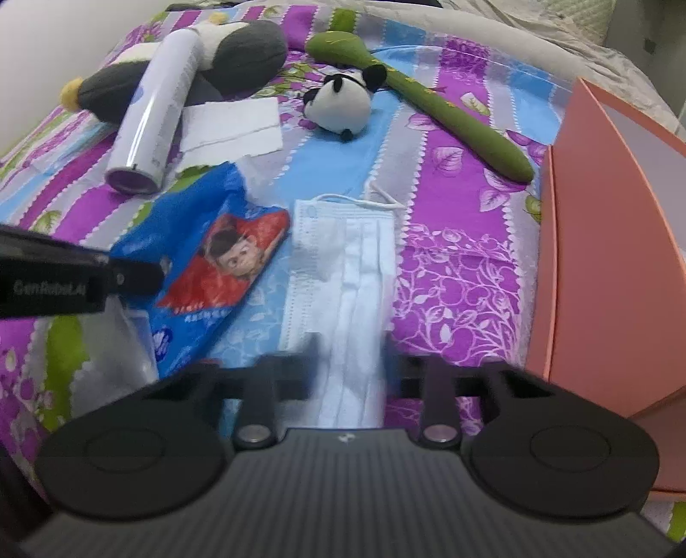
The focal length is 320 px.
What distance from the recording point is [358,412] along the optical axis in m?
0.13

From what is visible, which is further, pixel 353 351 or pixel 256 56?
pixel 256 56

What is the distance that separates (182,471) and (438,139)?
33.0cm

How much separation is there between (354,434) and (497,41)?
625 mm

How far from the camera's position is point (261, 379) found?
0.09 m

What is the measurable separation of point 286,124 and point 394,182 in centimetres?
13.8

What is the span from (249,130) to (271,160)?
0.210 ft

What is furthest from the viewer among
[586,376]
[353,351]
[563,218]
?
[563,218]

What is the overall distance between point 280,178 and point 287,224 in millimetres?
71

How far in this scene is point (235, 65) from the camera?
318 millimetres

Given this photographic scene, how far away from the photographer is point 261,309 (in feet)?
0.58

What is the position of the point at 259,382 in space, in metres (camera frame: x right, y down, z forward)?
(-0.025, 0.032, 0.083)

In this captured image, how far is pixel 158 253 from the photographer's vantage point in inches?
6.09

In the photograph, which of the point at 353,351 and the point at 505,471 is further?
the point at 353,351

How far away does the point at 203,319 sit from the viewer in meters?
0.16

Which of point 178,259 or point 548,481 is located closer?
point 548,481

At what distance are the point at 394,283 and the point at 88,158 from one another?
402 mm

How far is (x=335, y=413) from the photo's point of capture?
13.5 centimetres

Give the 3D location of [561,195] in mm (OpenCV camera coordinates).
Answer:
(163, -54, 198)

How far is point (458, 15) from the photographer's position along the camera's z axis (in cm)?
44.9

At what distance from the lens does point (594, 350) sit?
0.306 feet

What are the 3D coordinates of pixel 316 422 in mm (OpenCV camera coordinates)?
(-14, 70, 132)

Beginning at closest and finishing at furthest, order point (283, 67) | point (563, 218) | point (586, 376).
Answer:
point (586, 376), point (563, 218), point (283, 67)
